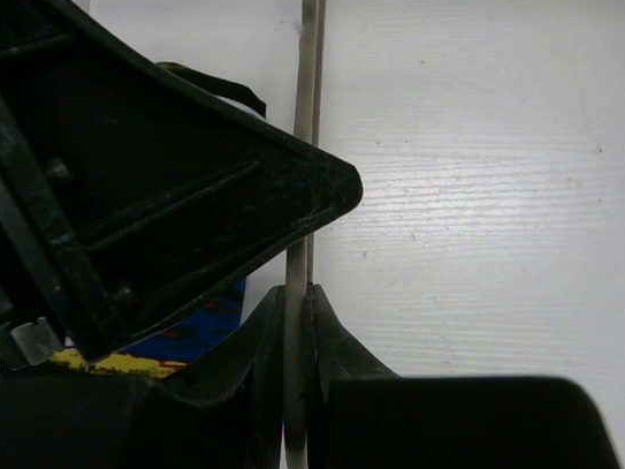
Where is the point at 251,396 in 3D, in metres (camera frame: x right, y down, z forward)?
(-0.009, 0.024, 0.066)

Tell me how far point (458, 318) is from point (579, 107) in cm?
15.7

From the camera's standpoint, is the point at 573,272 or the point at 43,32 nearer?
the point at 43,32

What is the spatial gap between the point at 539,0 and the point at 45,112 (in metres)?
0.328

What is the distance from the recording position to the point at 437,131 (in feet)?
0.958

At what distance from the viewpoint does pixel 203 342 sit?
9.42 inches

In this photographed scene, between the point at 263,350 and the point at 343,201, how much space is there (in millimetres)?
59

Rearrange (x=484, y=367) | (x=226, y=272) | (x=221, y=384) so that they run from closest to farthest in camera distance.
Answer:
(x=221, y=384) < (x=226, y=272) < (x=484, y=367)

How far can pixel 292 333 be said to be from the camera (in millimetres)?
124

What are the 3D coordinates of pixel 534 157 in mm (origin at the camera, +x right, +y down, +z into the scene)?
(139, -48, 283)

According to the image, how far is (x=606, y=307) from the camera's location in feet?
0.853

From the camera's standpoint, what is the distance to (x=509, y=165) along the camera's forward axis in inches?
11.15

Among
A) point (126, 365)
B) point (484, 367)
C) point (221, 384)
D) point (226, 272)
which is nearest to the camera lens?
point (221, 384)

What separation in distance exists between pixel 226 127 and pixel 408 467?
3.91 inches

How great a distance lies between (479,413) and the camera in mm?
32

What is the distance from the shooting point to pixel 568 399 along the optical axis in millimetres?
33

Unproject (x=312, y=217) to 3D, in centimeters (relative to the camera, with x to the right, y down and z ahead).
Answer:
(0.0, -0.5, 13.1)

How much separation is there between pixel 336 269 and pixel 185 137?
0.180 m

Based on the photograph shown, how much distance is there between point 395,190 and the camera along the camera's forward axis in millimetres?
286

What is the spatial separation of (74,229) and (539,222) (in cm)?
26.0

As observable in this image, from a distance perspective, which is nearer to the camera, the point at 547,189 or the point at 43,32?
the point at 43,32

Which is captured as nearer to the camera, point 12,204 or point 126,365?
point 12,204

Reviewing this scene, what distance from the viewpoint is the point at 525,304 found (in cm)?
26.4
